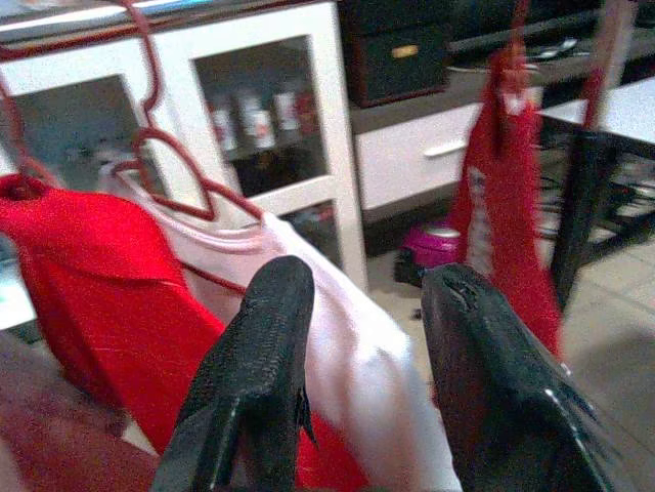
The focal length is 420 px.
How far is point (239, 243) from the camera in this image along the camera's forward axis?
0.963ft

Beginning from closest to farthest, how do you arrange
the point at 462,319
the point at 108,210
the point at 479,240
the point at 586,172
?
the point at 462,319, the point at 108,210, the point at 479,240, the point at 586,172

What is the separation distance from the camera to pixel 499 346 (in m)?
0.07

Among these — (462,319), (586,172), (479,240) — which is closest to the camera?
(462,319)

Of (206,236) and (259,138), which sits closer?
(206,236)

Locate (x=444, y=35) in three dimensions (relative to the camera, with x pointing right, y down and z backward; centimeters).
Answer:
(27.0, -51.0, -97.2)

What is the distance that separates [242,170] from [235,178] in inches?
0.94

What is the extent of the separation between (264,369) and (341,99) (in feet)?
3.01

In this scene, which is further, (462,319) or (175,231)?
(175,231)

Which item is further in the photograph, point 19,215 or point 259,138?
point 259,138

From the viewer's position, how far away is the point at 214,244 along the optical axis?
0.30 metres

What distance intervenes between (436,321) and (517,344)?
0.076 feet

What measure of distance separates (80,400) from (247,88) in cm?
70.7

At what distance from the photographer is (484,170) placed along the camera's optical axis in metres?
0.37

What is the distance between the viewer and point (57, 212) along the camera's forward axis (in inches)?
9.55

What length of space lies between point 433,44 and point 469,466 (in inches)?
42.03

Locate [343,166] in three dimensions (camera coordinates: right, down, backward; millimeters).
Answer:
(32, -204, -1003)

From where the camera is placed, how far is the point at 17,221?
25.2 centimetres

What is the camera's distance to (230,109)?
2.948ft

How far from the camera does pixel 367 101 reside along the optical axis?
99.8 cm

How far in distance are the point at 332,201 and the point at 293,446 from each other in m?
1.03

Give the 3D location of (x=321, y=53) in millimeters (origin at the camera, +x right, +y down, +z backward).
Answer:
(-17, -405, -847)

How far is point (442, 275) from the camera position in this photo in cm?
8.5
